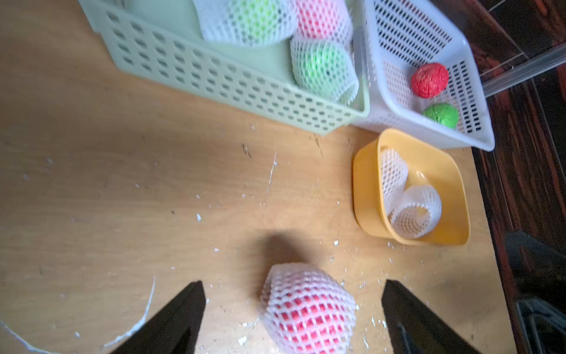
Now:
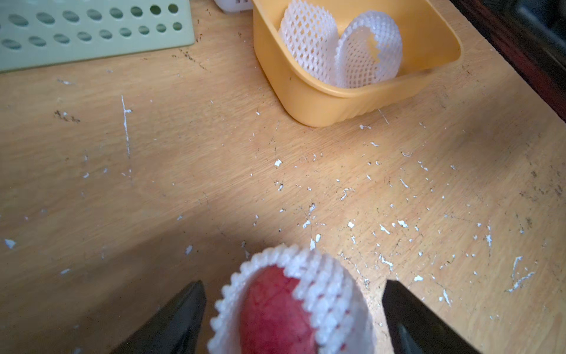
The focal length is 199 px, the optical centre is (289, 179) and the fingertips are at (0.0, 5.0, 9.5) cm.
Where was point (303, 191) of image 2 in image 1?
[341, 270]
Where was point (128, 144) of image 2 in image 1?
[268, 186]
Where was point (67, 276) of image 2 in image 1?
[216, 253]
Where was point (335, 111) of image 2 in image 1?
[383, 235]
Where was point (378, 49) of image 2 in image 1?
[424, 221]
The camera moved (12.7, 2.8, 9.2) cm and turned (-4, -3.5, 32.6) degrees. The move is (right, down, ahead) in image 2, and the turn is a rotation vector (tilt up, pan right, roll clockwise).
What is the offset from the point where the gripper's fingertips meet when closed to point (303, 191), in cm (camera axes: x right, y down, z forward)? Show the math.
In image 1: (341, 270)
Lens distortion: small
Corrected for the turn = (341, 270) rotated by (4, 3.5, -32.6) degrees = (390, 211)
Disparity in x = 390 - 303 = 87 px
Pixels from centre = 390 - 289 = 101 px
Depth = (focal length × move right - pixels from centre × move ahead) / disparity = (199 × 12.7 - 101 × 9.2) / 87 = (2527.3 - 929.2) / 87 = 1598.1 / 87 = 18.4 cm
Right of the camera = (x - centre x) × depth / focal length = (303 - 289) × 18.4 / 199 = 1.3 cm
Down from the camera = (y - centre y) × depth / focal length = (191 - 179) × 18.4 / 199 = 1.1 cm
From the fingertips = (right, down, depth) - fingertips = (1.3, 1.1, 18.4) - (0.0, 5.0, 9.5) = (1.3, -3.9, 8.9) cm
Between the fingers? no
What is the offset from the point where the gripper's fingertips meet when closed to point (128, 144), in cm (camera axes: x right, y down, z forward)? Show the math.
In image 1: (268, 186)
Lens distortion: small
Corrected for the turn = (268, 186) rotated by (4, 3.5, -32.6) degrees = (283, 180)
Disparity in x = 283 - 128 = 155 px
Pixels from centre = 283 - 289 = -6 px
Depth = (focal length × move right - pixels from centre × move ahead) / disparity = (199 × 12.7 - (-6) × 9.2) / 155 = (2527.3 - (-55.2)) / 155 = 2582.5 / 155 = 16.7 cm
Right of the camera ≈ -13.7 cm
Down from the camera ≈ -2.7 cm
From the fingertips = (right, down, depth) - fingertips = (-13.7, -2.7, 16.7) - (0.0, 5.0, 9.5) = (-13.7, -7.7, 7.2) cm
Between the fingers? no
